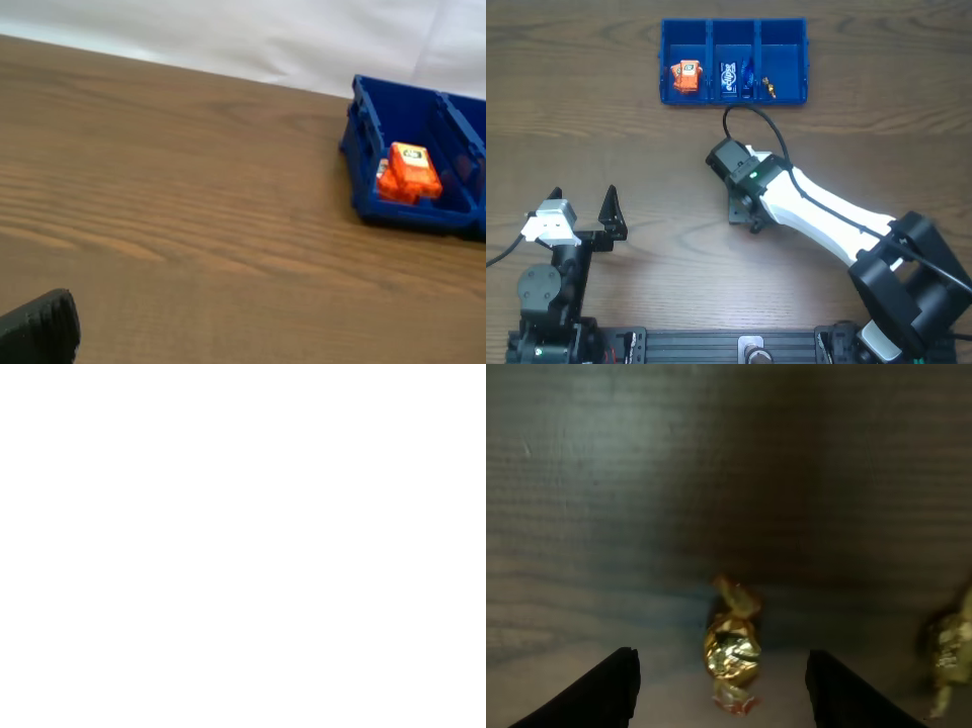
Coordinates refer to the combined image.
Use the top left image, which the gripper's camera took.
How far is the fingertip position from the orange candy at x=412, y=171? A rough figure will do. Tell me briefly. Close to 13 inches.
Test item: indicate whether the tray at x=424, y=214 is located left or right of the gripper. Tell me briefly. From what I can see, right.
Give me the depth of the tray at x=424, y=214. A rough figure will do. Tell me briefly. I'd estimate 15 inches.
